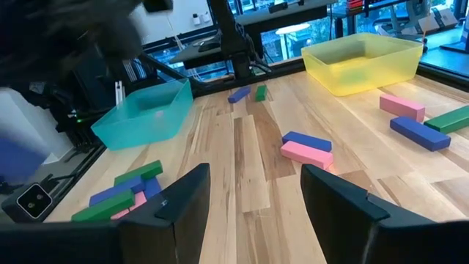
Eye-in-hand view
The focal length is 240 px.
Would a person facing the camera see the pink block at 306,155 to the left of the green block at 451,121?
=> no
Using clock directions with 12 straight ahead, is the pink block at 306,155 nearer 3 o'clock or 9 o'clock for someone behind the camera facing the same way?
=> 3 o'clock
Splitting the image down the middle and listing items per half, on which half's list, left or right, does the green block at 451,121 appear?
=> right
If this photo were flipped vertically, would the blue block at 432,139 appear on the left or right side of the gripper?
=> right
